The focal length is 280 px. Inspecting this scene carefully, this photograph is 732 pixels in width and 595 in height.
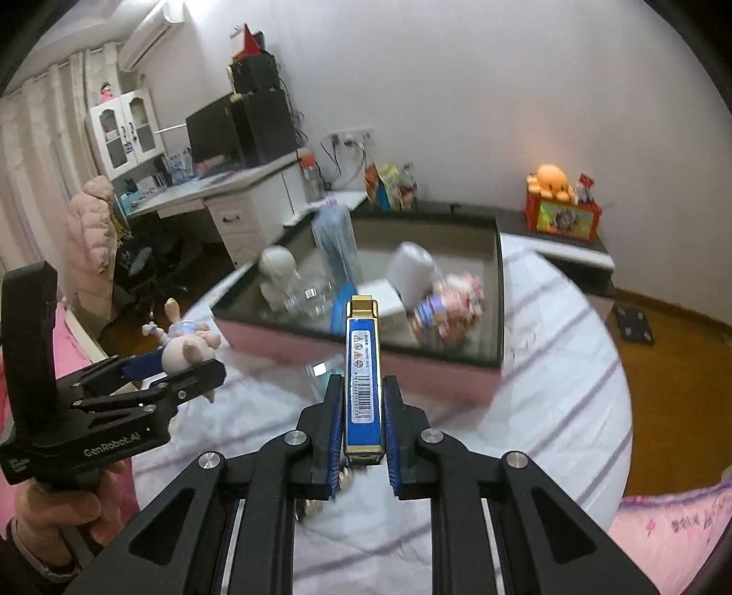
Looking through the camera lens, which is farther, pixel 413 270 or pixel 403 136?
pixel 403 136

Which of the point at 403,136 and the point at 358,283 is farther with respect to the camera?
the point at 403,136

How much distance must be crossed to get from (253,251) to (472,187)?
3.520 feet

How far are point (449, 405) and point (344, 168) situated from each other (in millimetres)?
1398

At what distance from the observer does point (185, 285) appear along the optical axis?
5.747 feet

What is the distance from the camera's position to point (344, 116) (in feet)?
3.712

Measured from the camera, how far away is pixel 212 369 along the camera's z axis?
15.2 cm

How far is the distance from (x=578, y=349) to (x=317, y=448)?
266mm

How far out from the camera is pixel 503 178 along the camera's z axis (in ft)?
3.458

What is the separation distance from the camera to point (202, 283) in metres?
1.867

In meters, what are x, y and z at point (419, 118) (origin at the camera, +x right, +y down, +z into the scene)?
(0.261, -0.874, 1.021)

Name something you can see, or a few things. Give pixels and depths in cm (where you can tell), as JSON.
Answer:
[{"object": "block toy", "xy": [451, 307], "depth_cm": 21.7}, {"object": "blue-gold slim box", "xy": [363, 371], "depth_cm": 10.7}, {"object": "bed", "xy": [679, 542]}]

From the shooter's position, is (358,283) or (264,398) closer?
(264,398)

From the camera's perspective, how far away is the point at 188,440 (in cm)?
21.0

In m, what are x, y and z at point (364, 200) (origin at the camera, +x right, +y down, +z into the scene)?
(0.020, -0.558, 1.307)

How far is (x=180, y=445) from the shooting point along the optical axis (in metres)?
0.206

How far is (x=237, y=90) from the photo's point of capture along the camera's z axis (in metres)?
0.896

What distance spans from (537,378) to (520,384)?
0.061 feet
